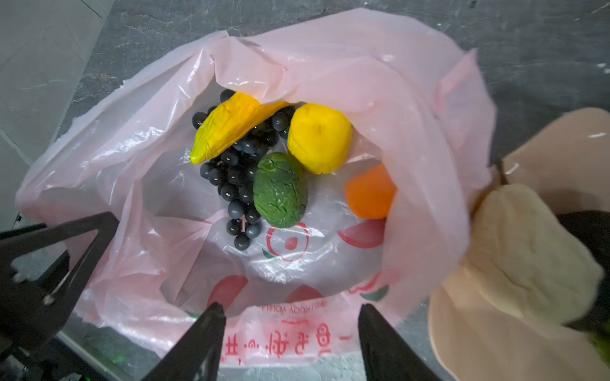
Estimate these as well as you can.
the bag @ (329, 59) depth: 0.128 m
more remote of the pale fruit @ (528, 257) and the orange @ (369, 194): the orange
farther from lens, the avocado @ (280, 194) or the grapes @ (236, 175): the grapes
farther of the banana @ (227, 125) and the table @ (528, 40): the table
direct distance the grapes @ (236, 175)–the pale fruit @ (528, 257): 0.238 m
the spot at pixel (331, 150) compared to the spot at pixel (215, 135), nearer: the spot at pixel (215, 135)
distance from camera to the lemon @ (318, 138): 0.189 m
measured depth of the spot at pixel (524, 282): 0.137 m
